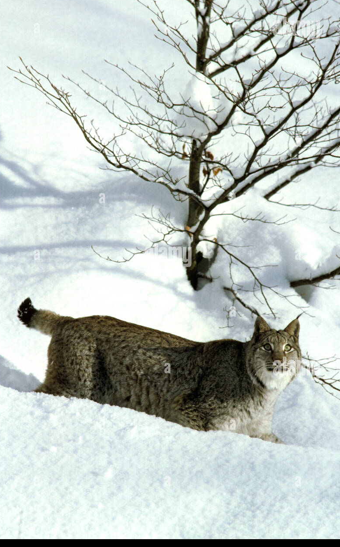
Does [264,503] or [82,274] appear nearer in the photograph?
[264,503]

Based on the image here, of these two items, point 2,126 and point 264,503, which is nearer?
point 264,503

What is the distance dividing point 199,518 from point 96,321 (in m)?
2.19

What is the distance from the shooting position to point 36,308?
555cm

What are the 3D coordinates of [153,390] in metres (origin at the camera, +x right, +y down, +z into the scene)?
(-0.14, 1.00, 4.41)

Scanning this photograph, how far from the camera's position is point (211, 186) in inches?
255

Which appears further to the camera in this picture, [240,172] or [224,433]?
[240,172]

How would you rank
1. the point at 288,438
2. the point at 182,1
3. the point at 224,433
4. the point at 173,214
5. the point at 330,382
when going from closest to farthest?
the point at 224,433, the point at 288,438, the point at 330,382, the point at 173,214, the point at 182,1

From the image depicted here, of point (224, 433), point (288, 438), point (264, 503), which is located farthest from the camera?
point (288, 438)

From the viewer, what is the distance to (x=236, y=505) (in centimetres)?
308

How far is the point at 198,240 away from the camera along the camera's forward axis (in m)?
6.16

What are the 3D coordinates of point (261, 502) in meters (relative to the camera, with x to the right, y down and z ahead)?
(0.55, 1.37, 3.09)

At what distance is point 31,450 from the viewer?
3.31 meters

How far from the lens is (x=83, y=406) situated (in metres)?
3.88

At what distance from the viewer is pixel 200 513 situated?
9.80ft

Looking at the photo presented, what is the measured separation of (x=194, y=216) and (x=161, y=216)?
1.41ft

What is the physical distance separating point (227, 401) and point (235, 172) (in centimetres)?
283

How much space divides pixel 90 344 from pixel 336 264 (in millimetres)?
3221

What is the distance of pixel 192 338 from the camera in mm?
5924

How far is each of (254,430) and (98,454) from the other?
4.88ft

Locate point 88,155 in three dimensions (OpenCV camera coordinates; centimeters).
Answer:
(-116, -168, 737)

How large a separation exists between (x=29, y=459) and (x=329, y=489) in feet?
6.21

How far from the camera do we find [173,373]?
4418 mm
